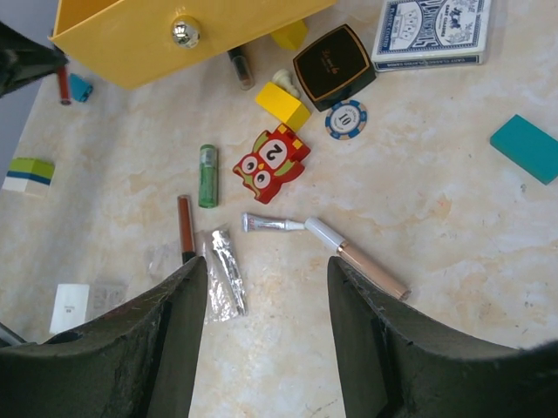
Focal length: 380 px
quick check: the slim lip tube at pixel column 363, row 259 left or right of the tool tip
right
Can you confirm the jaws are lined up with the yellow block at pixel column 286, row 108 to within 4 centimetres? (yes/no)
No.
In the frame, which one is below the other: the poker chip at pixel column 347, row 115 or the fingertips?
The fingertips.
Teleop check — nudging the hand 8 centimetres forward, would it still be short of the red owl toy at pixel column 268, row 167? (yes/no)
Yes.
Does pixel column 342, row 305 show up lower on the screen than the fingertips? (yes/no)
Yes.
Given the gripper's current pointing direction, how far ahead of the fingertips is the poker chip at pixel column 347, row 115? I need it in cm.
21.5
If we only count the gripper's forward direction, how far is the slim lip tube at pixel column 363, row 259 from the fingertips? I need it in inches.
3.5
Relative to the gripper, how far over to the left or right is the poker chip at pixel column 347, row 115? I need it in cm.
right 7.0
